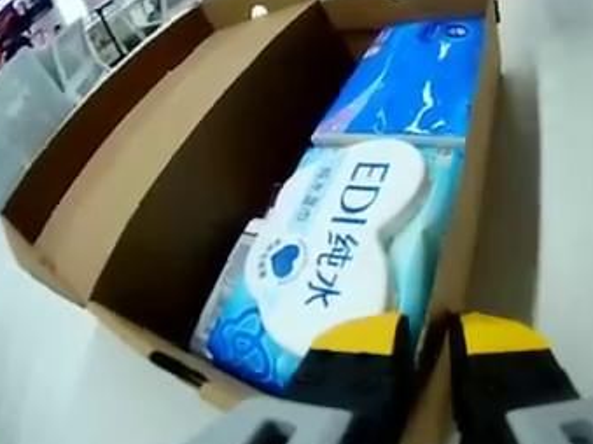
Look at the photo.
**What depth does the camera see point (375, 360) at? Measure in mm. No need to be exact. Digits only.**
83

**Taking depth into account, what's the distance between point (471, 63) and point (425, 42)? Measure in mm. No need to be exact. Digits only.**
45

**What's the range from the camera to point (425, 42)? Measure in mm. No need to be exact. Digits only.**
223

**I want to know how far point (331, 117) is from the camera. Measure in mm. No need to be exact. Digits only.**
218

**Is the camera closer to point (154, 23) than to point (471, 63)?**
no

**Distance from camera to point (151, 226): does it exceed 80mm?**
yes

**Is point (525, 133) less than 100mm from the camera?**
no

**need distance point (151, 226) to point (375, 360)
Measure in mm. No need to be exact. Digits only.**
148

